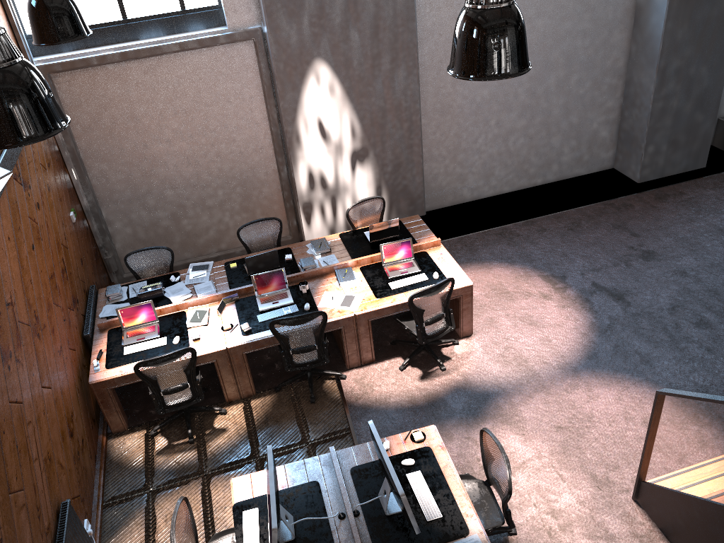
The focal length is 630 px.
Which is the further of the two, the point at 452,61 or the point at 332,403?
the point at 332,403

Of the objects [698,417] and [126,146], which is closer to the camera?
[698,417]

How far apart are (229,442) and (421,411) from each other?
6.46 feet

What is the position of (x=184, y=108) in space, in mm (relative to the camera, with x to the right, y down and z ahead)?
(-2279, -2088, 8035)

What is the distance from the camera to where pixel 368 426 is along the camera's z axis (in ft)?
20.7

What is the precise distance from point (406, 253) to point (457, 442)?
90.8 inches

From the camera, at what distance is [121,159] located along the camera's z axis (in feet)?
26.7

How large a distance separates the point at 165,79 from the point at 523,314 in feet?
17.3

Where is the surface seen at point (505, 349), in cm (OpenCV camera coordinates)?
(161, 88, 705)

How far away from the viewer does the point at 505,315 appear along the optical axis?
7553 millimetres

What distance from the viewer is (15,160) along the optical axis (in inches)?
228

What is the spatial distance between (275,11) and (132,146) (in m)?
2.52

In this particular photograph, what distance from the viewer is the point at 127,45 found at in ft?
24.5

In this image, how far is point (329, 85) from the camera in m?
8.08

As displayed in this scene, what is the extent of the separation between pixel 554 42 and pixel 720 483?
673cm

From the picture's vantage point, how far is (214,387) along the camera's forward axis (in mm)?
7016

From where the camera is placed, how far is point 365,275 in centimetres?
724

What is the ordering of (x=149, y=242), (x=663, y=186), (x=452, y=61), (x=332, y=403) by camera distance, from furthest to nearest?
1. (x=663, y=186)
2. (x=149, y=242)
3. (x=332, y=403)
4. (x=452, y=61)

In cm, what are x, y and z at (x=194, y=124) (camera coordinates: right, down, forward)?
(-219, -191, 818)

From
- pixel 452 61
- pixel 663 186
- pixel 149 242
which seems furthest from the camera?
pixel 663 186

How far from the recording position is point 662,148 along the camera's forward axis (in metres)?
9.77

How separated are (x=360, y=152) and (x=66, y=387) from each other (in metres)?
4.79

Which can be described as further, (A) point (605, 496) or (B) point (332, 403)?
(B) point (332, 403)
